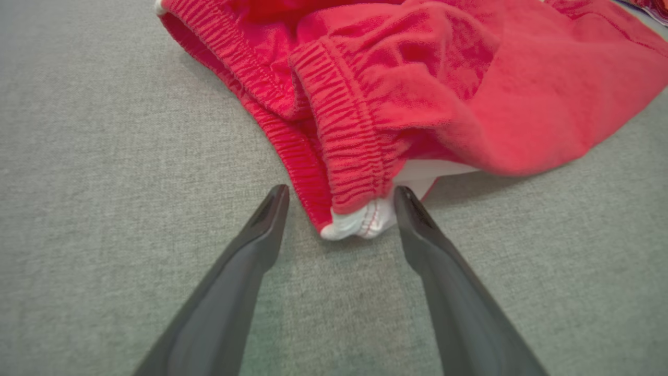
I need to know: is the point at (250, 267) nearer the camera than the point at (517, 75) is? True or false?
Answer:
true
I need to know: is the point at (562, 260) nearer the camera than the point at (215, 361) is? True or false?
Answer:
false
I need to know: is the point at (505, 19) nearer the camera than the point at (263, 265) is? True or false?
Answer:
false
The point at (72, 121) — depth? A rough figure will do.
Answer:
5 inches
